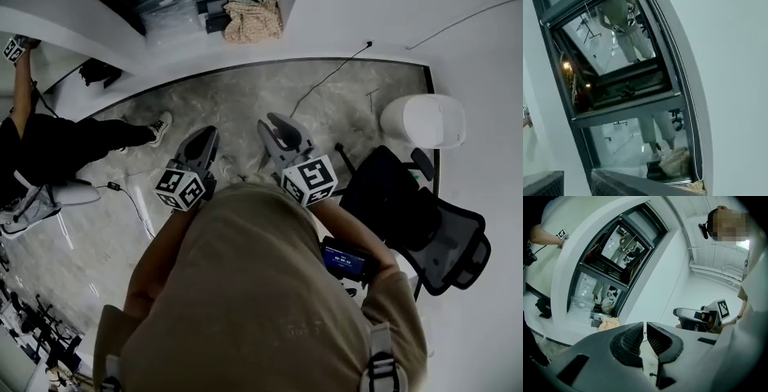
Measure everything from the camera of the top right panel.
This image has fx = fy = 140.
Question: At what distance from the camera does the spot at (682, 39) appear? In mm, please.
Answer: 625 mm

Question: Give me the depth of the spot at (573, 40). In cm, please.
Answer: 117.6 cm

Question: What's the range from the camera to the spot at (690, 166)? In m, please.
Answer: 1.111 m

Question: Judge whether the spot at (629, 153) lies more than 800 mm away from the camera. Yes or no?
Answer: yes

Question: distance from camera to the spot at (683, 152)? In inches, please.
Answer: 47.7 in

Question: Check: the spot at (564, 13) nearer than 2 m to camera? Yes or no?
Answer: yes

